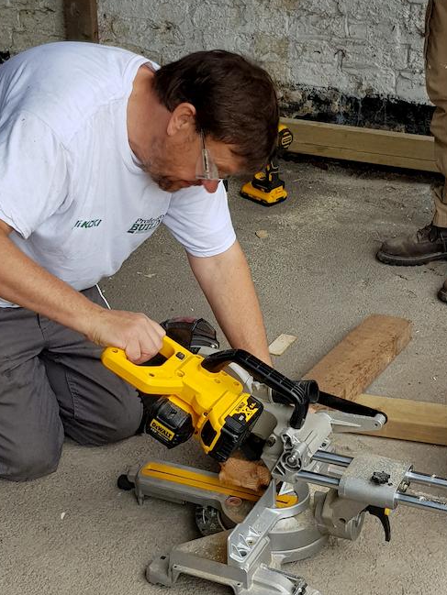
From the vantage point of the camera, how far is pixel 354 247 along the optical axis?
13.7 feet

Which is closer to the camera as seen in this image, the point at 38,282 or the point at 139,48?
the point at 38,282

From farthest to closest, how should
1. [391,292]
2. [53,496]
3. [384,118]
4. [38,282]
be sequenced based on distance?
1. [384,118]
2. [391,292]
3. [53,496]
4. [38,282]

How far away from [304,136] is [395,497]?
3.30 m

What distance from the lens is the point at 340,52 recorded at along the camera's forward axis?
4.84m

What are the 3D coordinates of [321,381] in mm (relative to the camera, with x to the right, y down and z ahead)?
(325, 279, 2896)

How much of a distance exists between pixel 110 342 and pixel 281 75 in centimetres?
334

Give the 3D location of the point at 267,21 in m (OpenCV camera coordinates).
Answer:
(0.25, -1.55, 4.91)

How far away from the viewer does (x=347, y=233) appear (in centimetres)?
433

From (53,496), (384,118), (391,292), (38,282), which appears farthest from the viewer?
(384,118)

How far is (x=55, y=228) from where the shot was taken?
2346 mm

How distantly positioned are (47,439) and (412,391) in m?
1.27

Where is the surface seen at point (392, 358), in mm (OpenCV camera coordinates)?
(624, 224, 3234)

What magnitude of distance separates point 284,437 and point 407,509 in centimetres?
63

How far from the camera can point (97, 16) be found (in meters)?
5.33

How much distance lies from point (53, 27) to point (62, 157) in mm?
3663

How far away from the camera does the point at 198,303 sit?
3683 mm

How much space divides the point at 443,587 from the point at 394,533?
22 cm

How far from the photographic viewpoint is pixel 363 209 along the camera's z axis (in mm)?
4595

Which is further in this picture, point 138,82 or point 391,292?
point 391,292

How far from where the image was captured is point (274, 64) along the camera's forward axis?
5.02 metres

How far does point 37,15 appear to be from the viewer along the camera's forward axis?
5479 millimetres
